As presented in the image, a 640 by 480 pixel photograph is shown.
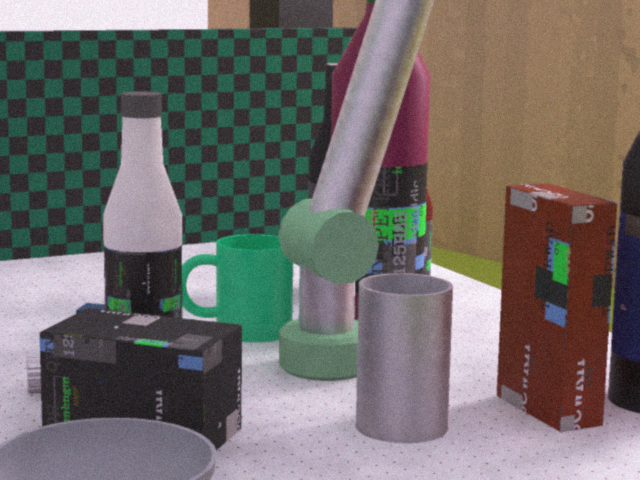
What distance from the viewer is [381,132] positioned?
106.7 cm

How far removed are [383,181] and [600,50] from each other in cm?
362.2

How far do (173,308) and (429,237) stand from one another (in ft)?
1.293

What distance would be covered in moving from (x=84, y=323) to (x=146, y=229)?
9.7 centimetres

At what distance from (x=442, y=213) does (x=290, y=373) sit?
4237 millimetres

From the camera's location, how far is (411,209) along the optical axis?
1.191 m

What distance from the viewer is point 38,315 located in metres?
1.258

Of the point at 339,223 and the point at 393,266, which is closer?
the point at 339,223

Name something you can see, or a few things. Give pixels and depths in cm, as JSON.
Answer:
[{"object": "mug", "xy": [247, 285], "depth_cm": 117.1}, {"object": "box", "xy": [556, 304], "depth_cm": 96.2}]

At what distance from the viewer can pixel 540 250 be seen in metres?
0.976

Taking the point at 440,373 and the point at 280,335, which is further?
the point at 280,335

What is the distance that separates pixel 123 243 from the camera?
3.299 feet

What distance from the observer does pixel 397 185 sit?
117.8 centimetres

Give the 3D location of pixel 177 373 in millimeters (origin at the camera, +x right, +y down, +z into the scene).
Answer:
(-95, 89, 892)

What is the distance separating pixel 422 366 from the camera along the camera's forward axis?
0.933 m

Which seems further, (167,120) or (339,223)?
(167,120)

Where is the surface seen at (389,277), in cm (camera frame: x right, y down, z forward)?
(5.1, 2.8, 98.1)

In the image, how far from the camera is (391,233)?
1.186 m
